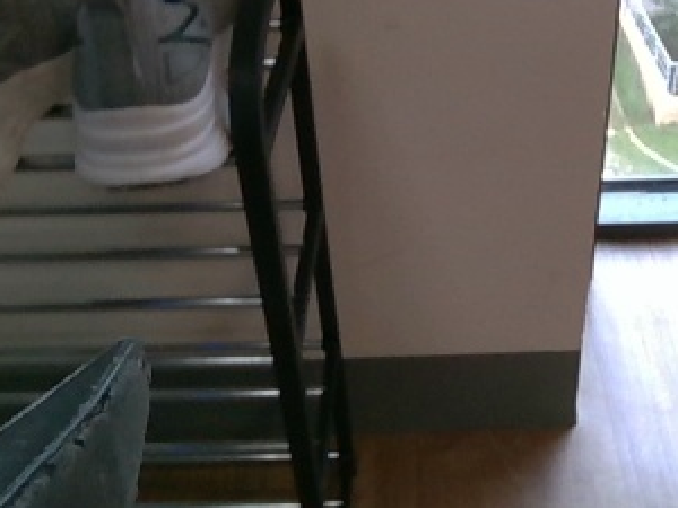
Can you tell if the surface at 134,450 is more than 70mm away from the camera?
Yep.
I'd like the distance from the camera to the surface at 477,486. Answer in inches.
36.5in.
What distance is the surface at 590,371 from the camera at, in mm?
1036mm.
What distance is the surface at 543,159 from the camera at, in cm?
70.9cm.
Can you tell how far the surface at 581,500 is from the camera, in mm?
909mm.
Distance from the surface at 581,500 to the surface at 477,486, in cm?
10.5cm.
